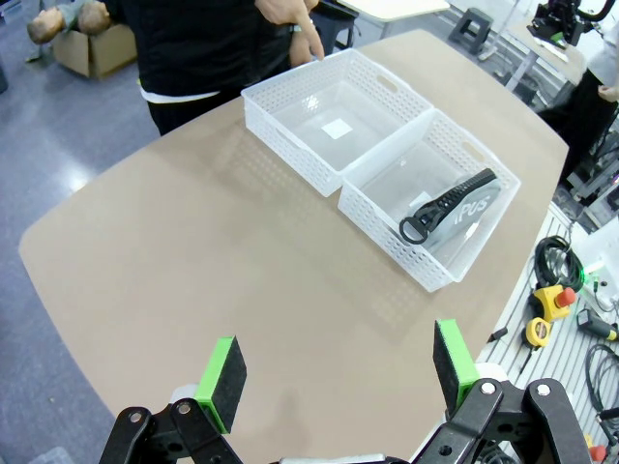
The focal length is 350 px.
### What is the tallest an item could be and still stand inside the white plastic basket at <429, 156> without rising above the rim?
approx. 7.2 cm

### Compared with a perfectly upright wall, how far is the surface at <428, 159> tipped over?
approx. 89°

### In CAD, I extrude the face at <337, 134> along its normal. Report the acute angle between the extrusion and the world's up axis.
approx. 0°

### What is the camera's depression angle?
approx. 58°

